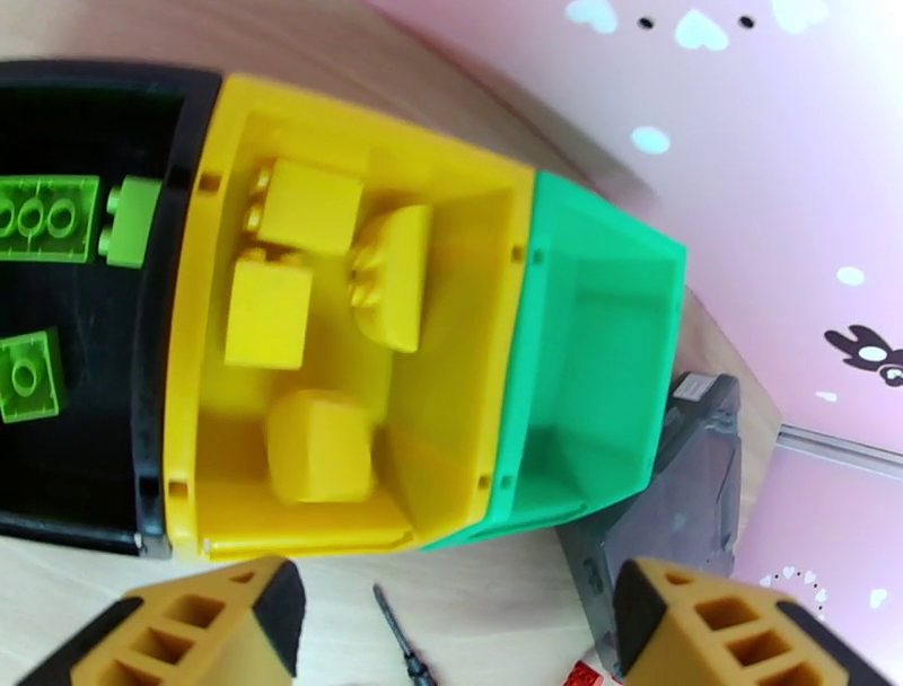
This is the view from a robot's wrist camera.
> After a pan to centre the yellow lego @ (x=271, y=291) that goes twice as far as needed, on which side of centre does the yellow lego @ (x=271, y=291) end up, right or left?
right
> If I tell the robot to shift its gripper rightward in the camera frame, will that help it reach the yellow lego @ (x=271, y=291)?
no
